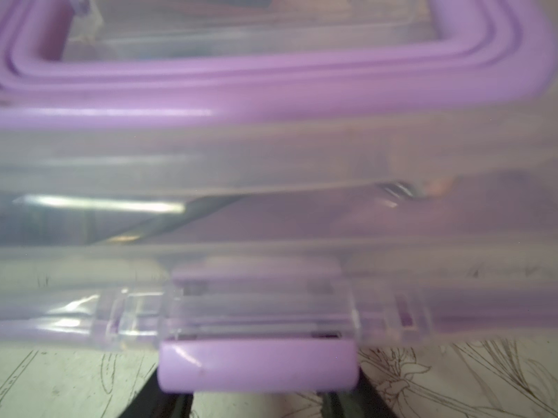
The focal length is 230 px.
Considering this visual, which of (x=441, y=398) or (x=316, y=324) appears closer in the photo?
(x=316, y=324)

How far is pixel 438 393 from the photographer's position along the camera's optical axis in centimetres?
13.0

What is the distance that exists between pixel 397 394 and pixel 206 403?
0.324ft

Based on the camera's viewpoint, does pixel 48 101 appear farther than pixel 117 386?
No

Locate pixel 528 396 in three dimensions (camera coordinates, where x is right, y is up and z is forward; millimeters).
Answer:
(124, -88, 133)

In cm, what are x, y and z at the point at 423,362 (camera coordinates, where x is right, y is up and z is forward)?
(7.7, -7.7, 13.6)

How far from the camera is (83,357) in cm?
12.5

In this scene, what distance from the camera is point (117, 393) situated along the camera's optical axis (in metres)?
0.119

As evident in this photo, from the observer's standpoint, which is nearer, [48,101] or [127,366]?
[48,101]

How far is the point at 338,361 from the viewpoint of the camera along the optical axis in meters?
0.063

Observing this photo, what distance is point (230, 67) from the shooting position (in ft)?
0.168

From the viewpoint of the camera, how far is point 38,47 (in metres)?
0.053

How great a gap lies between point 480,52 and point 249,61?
0.179 ft

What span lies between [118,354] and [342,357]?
0.132 meters

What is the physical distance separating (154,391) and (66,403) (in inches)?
4.27

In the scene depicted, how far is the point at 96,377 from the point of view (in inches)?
4.79

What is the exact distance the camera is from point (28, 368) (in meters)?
0.121
